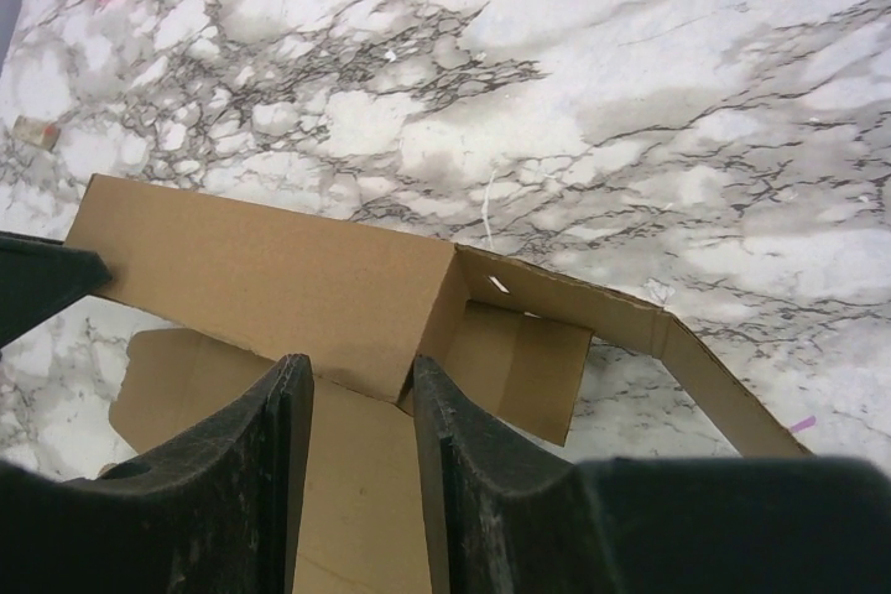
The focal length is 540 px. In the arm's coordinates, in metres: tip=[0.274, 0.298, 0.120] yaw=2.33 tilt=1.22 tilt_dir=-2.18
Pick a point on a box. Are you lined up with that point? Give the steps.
Box: pixel (279, 281)
Where the gripper would land if it went straight down: (364, 369)
Error right in the image ~ -0.031 m
Error up in the image ~ 0.031 m
Image right, in the arm's axes = (cos(yaw), sin(yaw)) = (cos(2.33), sin(2.33)) = (-0.688, 0.725)
Image up, in the arm's axes = (-sin(yaw), cos(yaw)) = (-0.725, -0.688)
Move = error right * image right + error up * image up = -0.031 * (-0.688, 0.725) + 0.031 * (-0.725, -0.688) = (-0.001, -0.044) m
Goal = tip + move = (0.274, 0.298) + (-0.001, -0.044) = (0.273, 0.254) m
Distance to move = sqrt((-0.001)**2 + (-0.044)**2) = 0.044 m
Lined up (within 0.02 m)? 0.044 >= 0.02, so no
